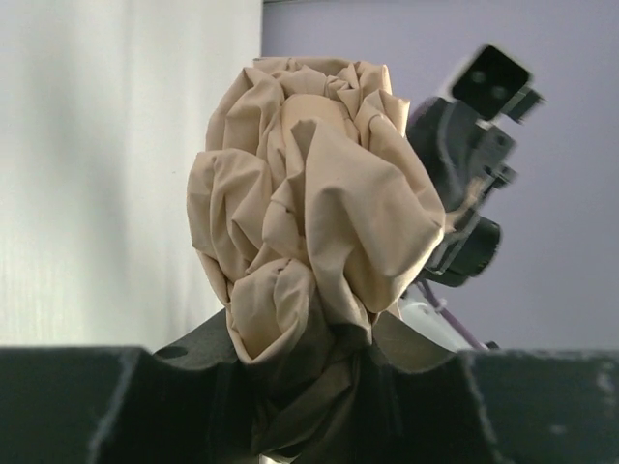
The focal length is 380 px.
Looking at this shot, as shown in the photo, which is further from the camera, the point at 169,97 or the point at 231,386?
the point at 169,97

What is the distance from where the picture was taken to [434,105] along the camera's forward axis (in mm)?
254

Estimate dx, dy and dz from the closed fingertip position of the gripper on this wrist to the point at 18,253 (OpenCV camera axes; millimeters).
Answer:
(-238, -2, 156)

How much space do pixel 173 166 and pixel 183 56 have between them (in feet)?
0.50

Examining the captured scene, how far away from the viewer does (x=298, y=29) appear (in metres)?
0.85

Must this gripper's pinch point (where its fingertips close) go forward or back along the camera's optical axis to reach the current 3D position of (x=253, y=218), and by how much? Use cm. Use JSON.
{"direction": "back", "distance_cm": 6.1}

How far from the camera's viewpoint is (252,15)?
73.6cm

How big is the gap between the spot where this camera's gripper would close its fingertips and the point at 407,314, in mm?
259

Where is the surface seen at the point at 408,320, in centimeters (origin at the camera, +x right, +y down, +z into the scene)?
(9.7, 8.7, 38.4)

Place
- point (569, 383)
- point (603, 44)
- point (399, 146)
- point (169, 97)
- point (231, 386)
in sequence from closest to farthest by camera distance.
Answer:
point (569, 383) → point (231, 386) → point (399, 146) → point (169, 97) → point (603, 44)

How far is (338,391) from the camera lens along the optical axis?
8.9 cm

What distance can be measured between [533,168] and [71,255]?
82.1 cm

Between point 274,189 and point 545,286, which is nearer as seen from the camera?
point 274,189

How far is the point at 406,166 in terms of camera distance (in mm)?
87

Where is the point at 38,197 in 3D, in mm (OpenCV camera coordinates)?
(-234, -32, 319)

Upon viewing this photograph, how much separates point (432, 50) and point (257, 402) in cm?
87.4

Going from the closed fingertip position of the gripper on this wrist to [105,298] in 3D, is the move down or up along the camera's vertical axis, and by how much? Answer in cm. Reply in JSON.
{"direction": "down", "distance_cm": 5.0}

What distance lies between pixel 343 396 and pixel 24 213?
1.093 feet

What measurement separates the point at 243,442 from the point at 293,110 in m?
0.07

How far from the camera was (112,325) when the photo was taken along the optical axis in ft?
1.36

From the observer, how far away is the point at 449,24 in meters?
0.79

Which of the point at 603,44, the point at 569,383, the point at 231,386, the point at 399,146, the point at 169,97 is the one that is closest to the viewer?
the point at 569,383

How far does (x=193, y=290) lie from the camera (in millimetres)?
583

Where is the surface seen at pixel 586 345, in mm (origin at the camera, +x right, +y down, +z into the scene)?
(569, 230, 777)

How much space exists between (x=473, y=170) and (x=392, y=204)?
16.3 centimetres

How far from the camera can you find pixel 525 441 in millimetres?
30

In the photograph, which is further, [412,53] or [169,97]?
[412,53]
